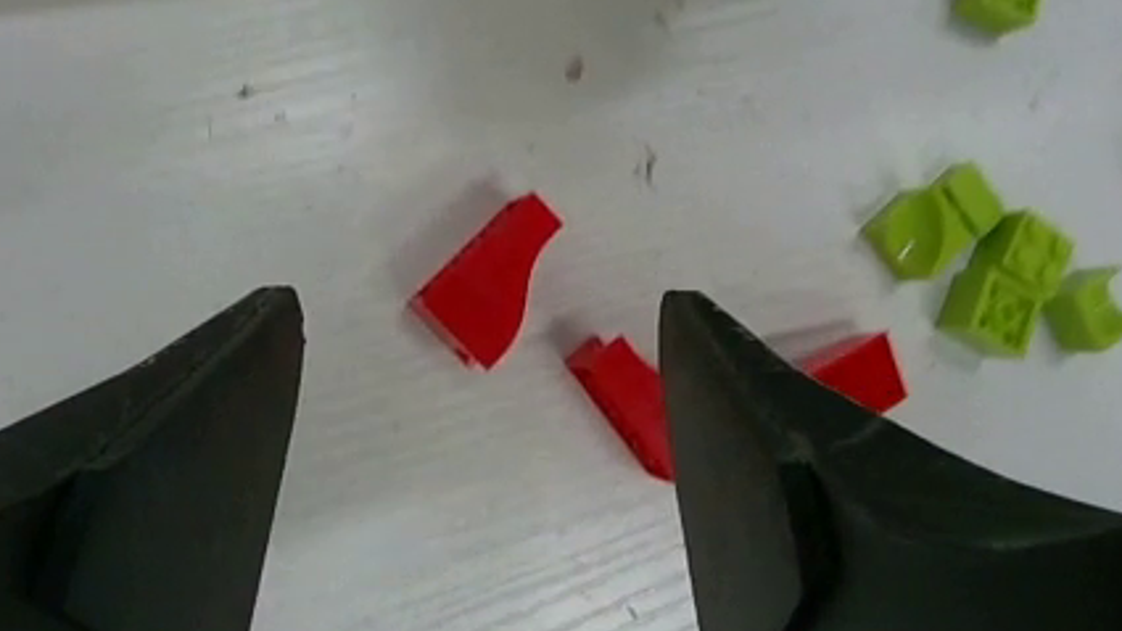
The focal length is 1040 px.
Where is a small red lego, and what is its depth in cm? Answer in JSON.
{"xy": [613, 370], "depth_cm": 20.6}
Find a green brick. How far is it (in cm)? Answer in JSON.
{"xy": [1089, 323], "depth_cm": 24.3}
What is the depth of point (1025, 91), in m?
0.262
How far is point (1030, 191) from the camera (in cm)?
25.8
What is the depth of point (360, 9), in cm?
21.6
